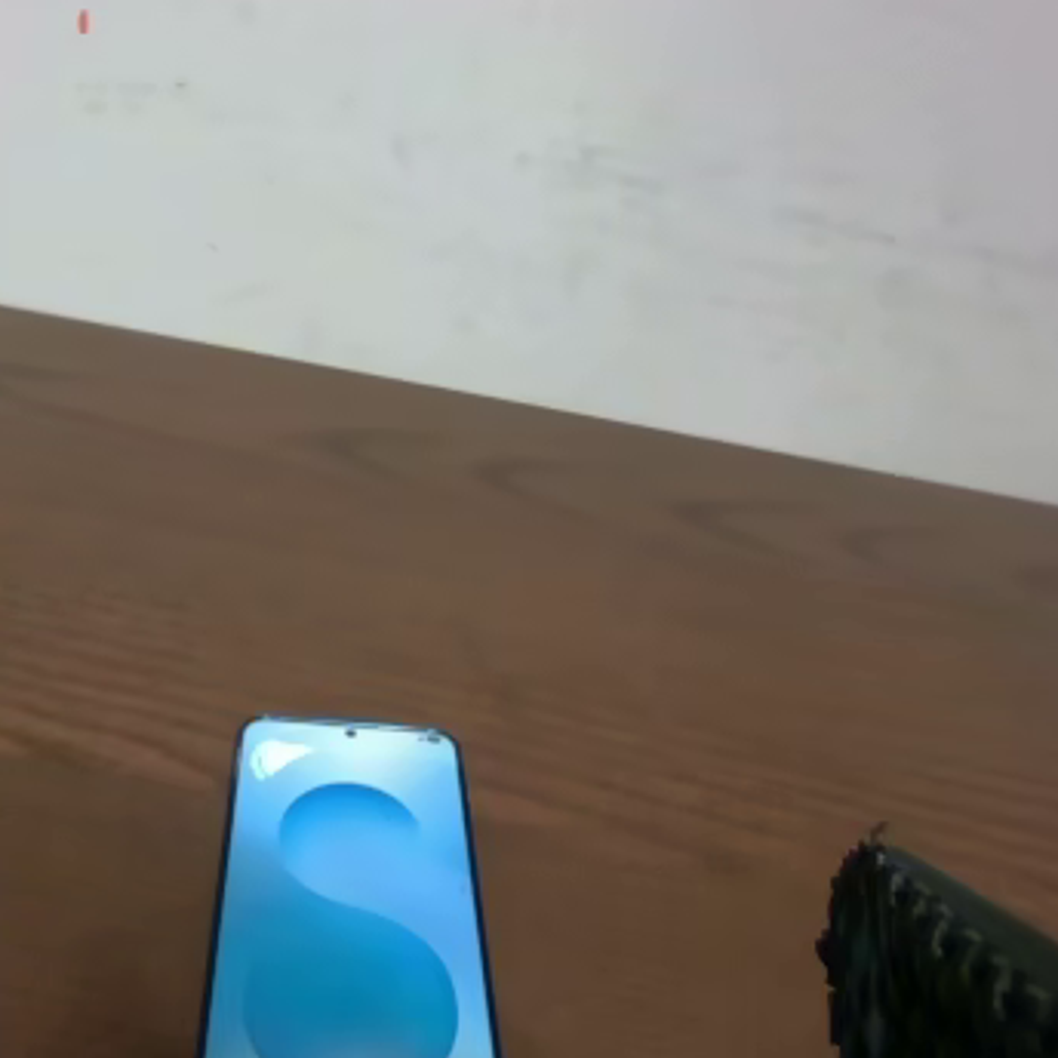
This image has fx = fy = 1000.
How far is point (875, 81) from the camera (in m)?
0.525
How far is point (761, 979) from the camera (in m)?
0.298
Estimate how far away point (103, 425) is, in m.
0.513
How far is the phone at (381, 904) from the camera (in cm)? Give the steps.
Physical size ≈ 7.4 cm
Edges: (219, 904), (478, 904)
Size in the image = 478 - 219 = 259 px
Distance = focal length * physical size / size in the image = 1000 * 7.4 / 259 = 28.6 cm
